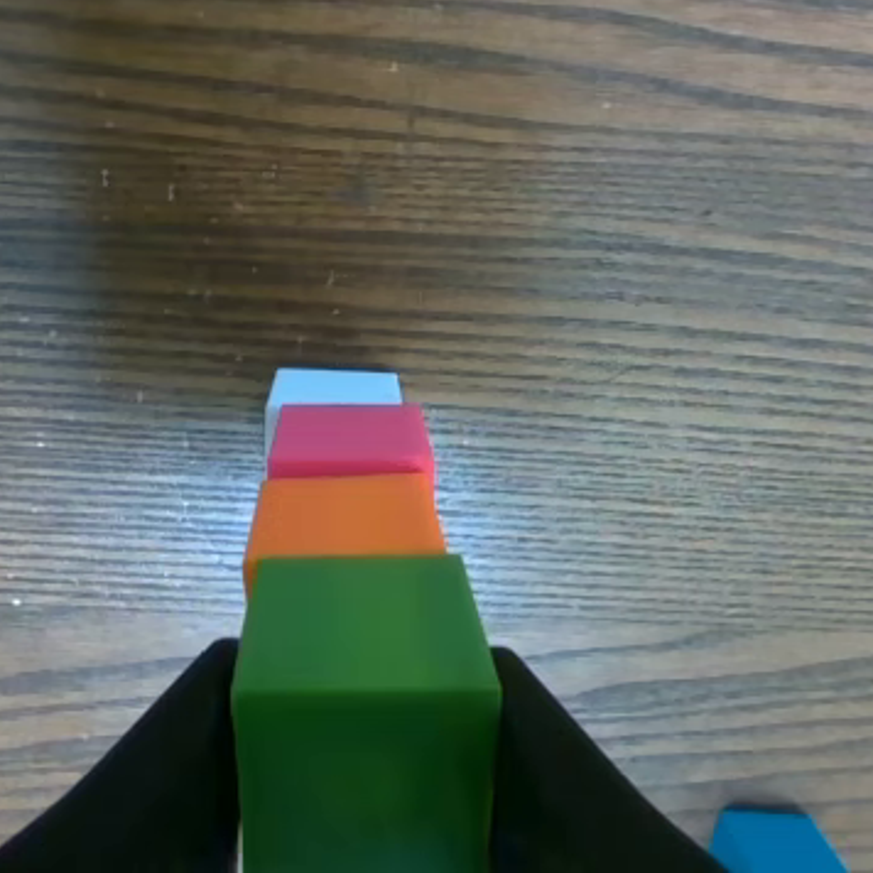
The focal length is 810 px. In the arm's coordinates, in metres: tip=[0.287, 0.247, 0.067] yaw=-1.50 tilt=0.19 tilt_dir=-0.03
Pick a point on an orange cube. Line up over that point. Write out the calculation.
Orange cube: at (342, 516)
Going straight down, the gripper lands at: (359, 686)
Gap right in the picture ≈ -0.003 m
Gap up in the picture ≈ 0.017 m
Picture right, in the arm's axes = (cos(yaw), sin(yaw)) = (cos(-1.50), sin(-1.50)) = (0.071, -0.997)
Picture up, in the arm's axes = (-sin(yaw), cos(yaw)) = (0.997, 0.071)
Move = gap right × picture right + gap up × picture up = -0.003 × (0.071, -0.997) + 0.017 × (0.997, 0.071) = (0.017, 0.004) m
Goal = tip + move = (0.287, 0.247) + (0.017, 0.004) = (0.304, 0.251) m
Distance to move = √(0.017² + 0.004²) = 0.017 m
Lined up to begin with (within 0.02 m)? 0.017 < 0.02, so yes
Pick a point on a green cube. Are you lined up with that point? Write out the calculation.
Green cube: at (366, 678)
Going straight down, the gripper lands at: (359, 686)
Gap right in the picture ≈ 0.000 m
Gap up in the picture ≈ 0.015 m
Picture right, in the arm's axes = (cos(yaw), sin(yaw)) = (cos(-1.50), sin(-1.50)) = (0.071, -0.997)
Picture up, in the arm's axes = (-sin(yaw), cos(yaw)) = (0.997, 0.071)
Move = gap right × picture right + gap up × picture up = 0.000 × (0.071, -0.997) + 0.015 × (0.997, 0.071) = (0.015, 0.001) m
Goal = tip + move = (0.287, 0.247) + (0.015, 0.001) = (0.302, 0.248) m
Distance to move = √(0.015² + 0.001²) = 0.015 m
Lined up (within 0.02 m)? 0.015 < 0.02, so yes
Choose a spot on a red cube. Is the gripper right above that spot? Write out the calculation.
Red cube: at (354, 437)
Going straight down, the gripper lands at: (359, 686)
Gap right in the picture ≈ -0.001 m
Gap up in the picture ≈ 0.022 m
Picture right, in the arm's axes = (cos(yaw), sin(yaw)) = (cos(-1.50), sin(-1.50)) = (0.071, -0.997)
Picture up, in the arm's axes = (-sin(yaw), cos(yaw)) = (0.997, 0.071)
Move = gap right × picture right + gap up × picture up = -0.001 × (0.071, -0.997) + 0.022 × (0.997, 0.071) = (0.022, 0.003) m
Goal = tip + move = (0.287, 0.247) + (0.022, 0.003) = (0.309, 0.250) m
Distance to move = √(0.022² + 0.003²) = 0.022 m
Lined up (within 0.02 m)? 0.022 ≥ 0.02, so no
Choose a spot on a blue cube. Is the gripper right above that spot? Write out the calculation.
Blue cube: at (778, 839)
Going straight down, the gripper lands at: (359, 686)
Gap right in the picture ≈ 0.111 m
Gap up in the picture ≈ -0.100 m
Picture right, in the arm's axes = (cos(yaw), sin(yaw)) = (cos(-1.50), sin(-1.50)) = (0.071, -0.997)
Picture up, in the arm's axes = (-sin(yaw), cos(yaw)) = (0.997, 0.071)
Move = gap right × picture right + gap up × picture up = 0.111 × (0.071, -0.997) + (-0.100) × (0.997, 0.071) = (-0.092, -0.118) m
Goal = tip + move = (0.287, 0.247) + (-0.092, -0.118) = (0.195, 0.129) m
Distance to move = √((-0.092)² + (-0.118)²) = 0.150 m
Lined up (within 0.02 m)? 0.150 ≥ 0.02, so no
